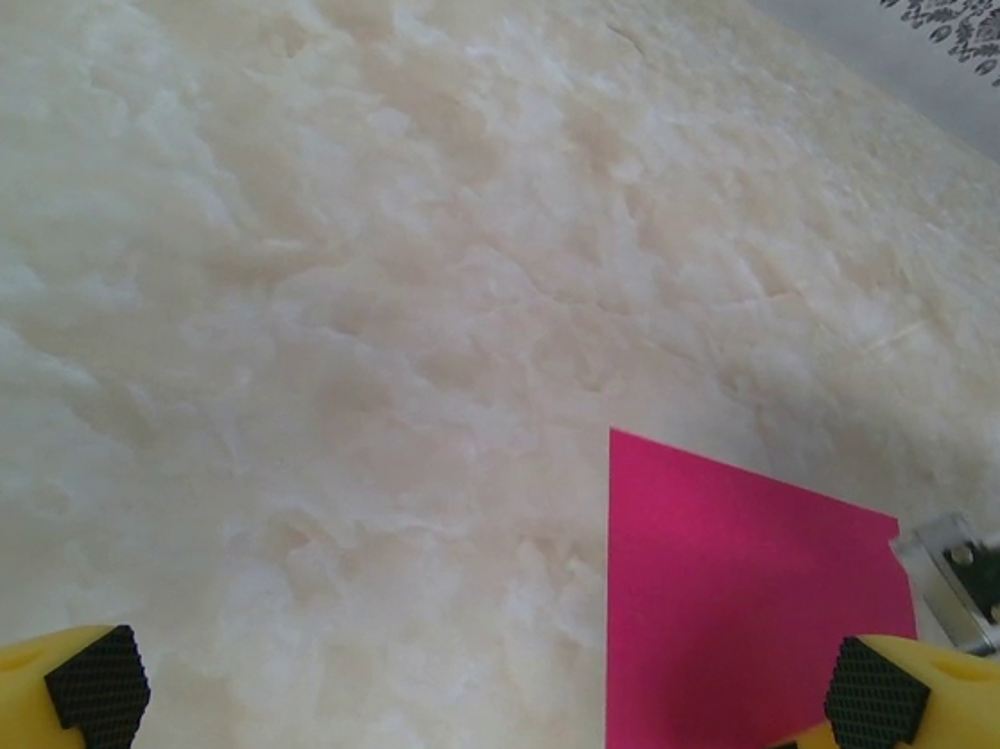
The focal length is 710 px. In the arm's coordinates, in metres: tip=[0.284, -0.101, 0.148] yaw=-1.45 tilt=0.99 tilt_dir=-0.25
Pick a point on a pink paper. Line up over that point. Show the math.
Pink paper: pixel (741, 572)
Going straight down, the gripper lands at: (254, 700)
Offset right in the image ≈ 0.201 m
Offset up in the image ≈ 0.058 m
Image right, in the arm's axes = (cos(yaw), sin(yaw)) = (cos(-1.45), sin(-1.45)) = (0.121, -0.993)
Image up, in the arm's axes = (-sin(yaw), cos(yaw)) = (0.993, 0.121)
Move = offset right · image right + offset up · image up = 0.201 · (0.121, -0.993) + 0.058 · (0.993, 0.121) = (0.082, -0.193) m
Goal = tip + move = (0.284, -0.101) + (0.082, -0.193) = (0.366, -0.294) m
Distance to move = √(0.082² + (-0.193)²) = 0.210 m
Lined up before moving (within 0.02 m)? 0.210 ≥ 0.02, so no
